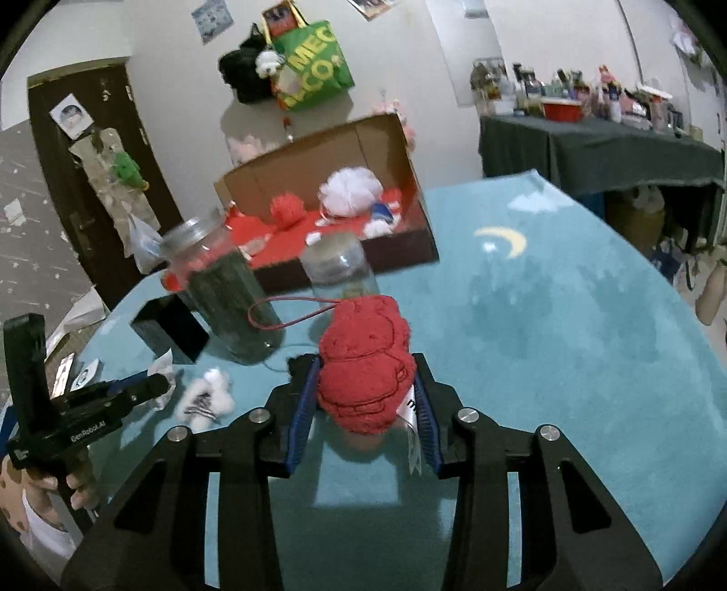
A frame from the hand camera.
The green-filled jar is how far from the camera? Answer: 7.3 inches.
The red plush toy is how far from the camera? Answer: 3.8 inches.
How wide is the red plush toy, so I know how far to open the claw? Answer: 1.4 inches.
